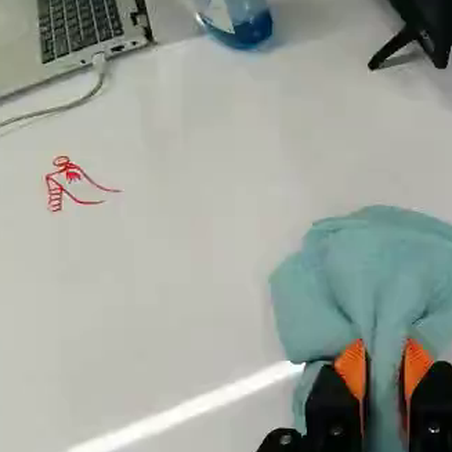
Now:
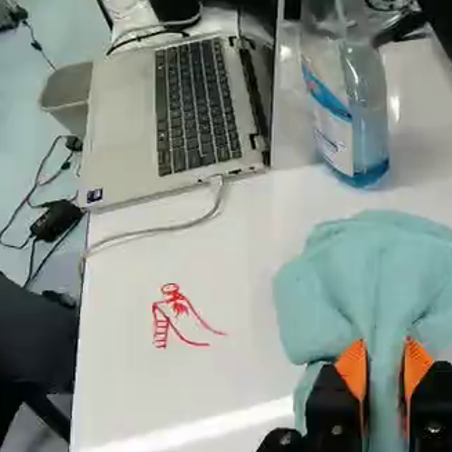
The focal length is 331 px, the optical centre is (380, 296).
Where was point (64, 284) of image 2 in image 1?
hidden
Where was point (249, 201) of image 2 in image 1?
[135, 74]
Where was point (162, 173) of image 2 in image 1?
[45, 60]
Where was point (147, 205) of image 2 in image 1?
[34, 94]
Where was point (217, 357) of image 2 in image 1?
[113, 210]
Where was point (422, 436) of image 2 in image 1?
on the gripper
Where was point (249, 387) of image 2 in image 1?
[146, 231]
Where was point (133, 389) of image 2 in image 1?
[33, 248]
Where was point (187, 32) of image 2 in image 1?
out of view
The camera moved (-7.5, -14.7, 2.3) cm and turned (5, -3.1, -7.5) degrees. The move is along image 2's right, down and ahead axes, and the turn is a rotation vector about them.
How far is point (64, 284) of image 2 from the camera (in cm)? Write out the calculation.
In image 1: hidden, so can't triangulate
Depth: about 123.9 cm
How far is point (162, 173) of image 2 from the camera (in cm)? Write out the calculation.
In image 1: (45, 60)
Lens distortion: too large to triangulate
Depth: about 40.1 cm
